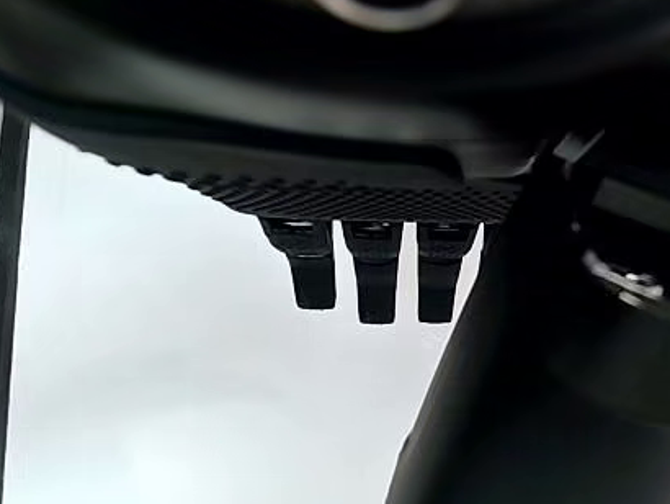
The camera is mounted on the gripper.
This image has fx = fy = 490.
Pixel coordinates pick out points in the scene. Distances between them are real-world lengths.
the point at 245,498 to the point at 237,148 dist: 0.465 m
farther from camera (the point at 544,475 vs the point at 245,498): The point at 245,498
closer: the point at 61,391 or the point at 474,452: The point at 474,452
sensor-to-point at 249,171 distance: 0.074 m
